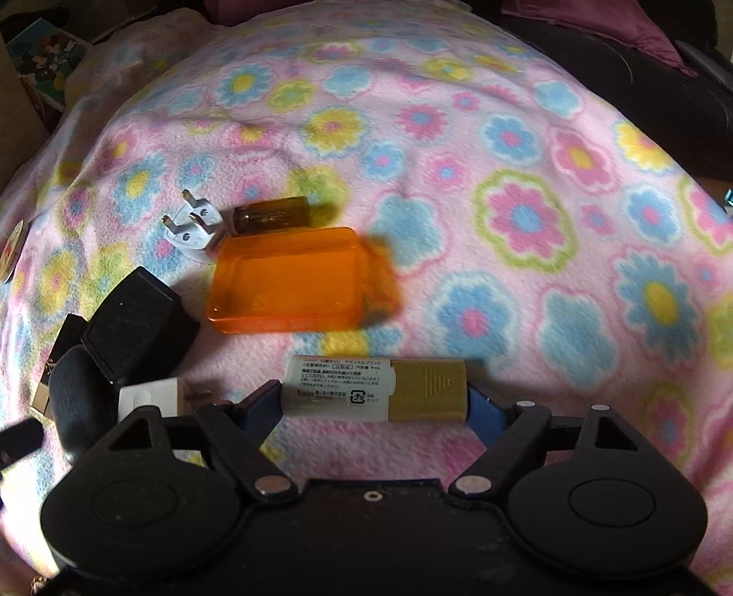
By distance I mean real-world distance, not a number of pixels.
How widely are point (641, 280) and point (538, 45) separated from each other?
24.86 inches

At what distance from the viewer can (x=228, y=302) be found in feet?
0.587

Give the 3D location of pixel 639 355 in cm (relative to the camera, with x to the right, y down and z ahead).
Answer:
(14.1, 2.7, 14.2)

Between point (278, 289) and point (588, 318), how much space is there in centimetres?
16.9

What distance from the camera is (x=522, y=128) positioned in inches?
8.85

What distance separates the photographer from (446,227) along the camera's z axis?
202 millimetres

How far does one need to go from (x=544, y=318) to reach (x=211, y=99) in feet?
1.149

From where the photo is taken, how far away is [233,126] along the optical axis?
0.793ft

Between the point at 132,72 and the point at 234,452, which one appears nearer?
the point at 234,452

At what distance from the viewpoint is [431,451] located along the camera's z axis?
0.135 metres

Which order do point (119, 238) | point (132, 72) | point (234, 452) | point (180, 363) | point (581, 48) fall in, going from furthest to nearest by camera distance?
1. point (581, 48)
2. point (132, 72)
3. point (119, 238)
4. point (180, 363)
5. point (234, 452)

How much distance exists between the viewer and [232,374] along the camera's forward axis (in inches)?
6.59

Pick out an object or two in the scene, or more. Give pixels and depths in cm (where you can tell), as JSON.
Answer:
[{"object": "black box", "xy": [138, 321], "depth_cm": 15.6}, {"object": "flowered fleece blanket", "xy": [527, 220], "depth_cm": 19.4}, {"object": "white-and-gold tube", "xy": [376, 388], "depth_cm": 12.1}, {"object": "orange tray", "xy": [289, 280], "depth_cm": 18.4}, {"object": "white plug adapter", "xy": [193, 227], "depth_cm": 18.8}, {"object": "small white charger", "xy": [149, 401]}]

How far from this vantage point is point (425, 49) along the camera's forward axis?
30.0cm

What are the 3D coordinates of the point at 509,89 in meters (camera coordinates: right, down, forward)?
(0.121, -0.195, 0.249)

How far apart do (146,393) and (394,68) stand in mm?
332

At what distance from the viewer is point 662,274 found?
0.522ft

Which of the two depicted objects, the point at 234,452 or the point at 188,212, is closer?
the point at 234,452
